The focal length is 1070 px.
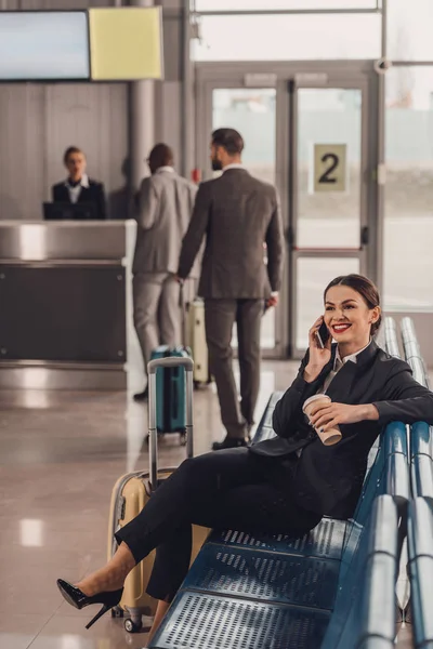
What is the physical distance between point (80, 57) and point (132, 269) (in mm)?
2302

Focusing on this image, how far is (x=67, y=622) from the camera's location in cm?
362

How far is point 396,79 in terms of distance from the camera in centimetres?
973

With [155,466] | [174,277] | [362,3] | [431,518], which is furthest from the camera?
[362,3]

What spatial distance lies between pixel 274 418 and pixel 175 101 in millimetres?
6999

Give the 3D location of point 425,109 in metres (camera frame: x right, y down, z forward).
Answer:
(1.91, -1.96, 9.76)

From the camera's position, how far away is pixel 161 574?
3137 mm

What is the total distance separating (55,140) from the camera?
33.0 feet

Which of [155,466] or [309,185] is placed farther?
[309,185]

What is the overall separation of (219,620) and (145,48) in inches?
262

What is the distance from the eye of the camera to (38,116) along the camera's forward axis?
10.1 meters

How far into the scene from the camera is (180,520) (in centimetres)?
314

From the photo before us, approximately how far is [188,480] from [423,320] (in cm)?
694

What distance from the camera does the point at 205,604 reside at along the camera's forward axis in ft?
8.91

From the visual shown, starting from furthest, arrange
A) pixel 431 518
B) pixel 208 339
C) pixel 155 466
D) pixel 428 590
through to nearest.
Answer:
pixel 208 339
pixel 155 466
pixel 431 518
pixel 428 590

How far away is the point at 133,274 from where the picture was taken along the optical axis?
788 centimetres

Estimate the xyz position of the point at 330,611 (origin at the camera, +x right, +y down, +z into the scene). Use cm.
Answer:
(29, 73, 272)

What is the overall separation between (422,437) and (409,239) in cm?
730

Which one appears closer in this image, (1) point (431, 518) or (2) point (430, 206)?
(1) point (431, 518)

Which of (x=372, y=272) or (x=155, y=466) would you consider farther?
(x=372, y=272)

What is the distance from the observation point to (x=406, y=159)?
983 centimetres

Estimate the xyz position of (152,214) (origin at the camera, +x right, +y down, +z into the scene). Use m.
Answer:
(-0.46, -0.79, 7.69)

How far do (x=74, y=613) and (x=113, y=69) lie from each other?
599 cm
